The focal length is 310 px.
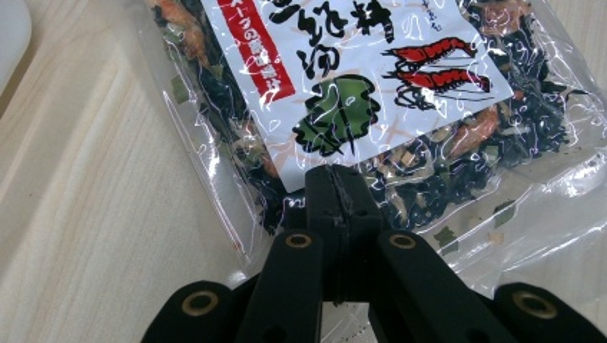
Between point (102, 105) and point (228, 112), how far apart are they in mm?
58

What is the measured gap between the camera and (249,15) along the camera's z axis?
12.2cm

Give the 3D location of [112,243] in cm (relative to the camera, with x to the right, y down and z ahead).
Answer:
(-7.4, 2.8, 12.0)

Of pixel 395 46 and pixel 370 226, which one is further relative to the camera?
pixel 395 46

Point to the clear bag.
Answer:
(371, 106)

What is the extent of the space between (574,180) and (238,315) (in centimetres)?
14.5

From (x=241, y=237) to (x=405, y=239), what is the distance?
2.49 inches

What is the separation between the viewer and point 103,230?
121 millimetres

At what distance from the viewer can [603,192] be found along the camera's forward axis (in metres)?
0.131

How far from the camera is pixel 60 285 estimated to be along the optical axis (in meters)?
0.116

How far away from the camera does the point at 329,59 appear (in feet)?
0.394

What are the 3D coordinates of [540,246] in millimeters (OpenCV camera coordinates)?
(97, 31, 127)

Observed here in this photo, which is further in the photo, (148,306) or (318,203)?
(148,306)

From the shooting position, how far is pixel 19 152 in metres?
0.125

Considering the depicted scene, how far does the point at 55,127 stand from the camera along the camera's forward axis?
12.7 cm

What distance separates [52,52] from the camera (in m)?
0.133

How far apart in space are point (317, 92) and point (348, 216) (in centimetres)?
5.9
